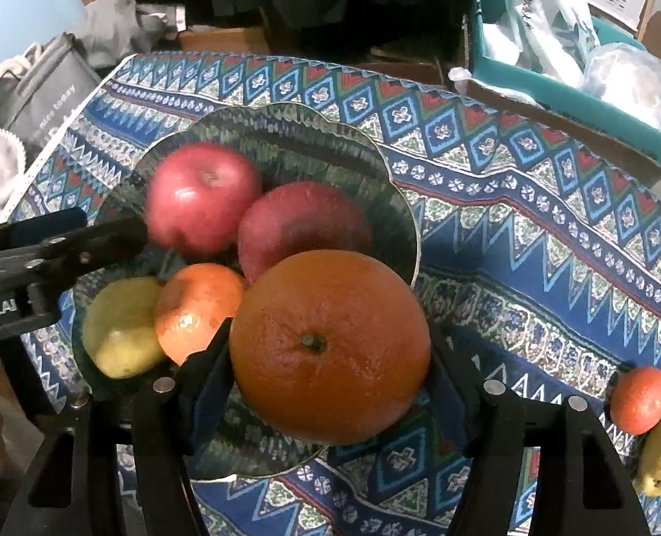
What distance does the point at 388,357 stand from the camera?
0.259ft

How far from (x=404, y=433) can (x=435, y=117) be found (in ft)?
0.70

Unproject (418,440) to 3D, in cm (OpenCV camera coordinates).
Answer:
(4.3, 8.6, 13.2)

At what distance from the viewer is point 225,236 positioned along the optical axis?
0.18 metres

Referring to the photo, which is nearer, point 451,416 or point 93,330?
point 451,416

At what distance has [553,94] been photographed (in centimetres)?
23.9

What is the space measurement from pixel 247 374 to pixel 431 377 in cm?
5.5

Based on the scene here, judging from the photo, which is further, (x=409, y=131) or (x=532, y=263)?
(x=409, y=131)

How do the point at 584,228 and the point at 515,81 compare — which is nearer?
the point at 584,228

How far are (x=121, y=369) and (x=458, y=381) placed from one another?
180 millimetres

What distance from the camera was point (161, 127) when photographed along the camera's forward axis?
0.28 metres

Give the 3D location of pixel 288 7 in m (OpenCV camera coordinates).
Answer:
(-0.062, -0.384, 0.337)

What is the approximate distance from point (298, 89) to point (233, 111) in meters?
0.07

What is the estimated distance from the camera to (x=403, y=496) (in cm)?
12.2

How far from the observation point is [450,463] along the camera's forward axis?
0.13 metres

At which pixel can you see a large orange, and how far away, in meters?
(329,346), 0.076 meters

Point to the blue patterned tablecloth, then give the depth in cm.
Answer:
[542,233], 15.3 cm

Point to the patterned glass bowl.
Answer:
(399,202)

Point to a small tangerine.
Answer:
(640, 397)

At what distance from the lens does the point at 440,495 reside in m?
0.12

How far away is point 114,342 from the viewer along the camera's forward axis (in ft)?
0.48
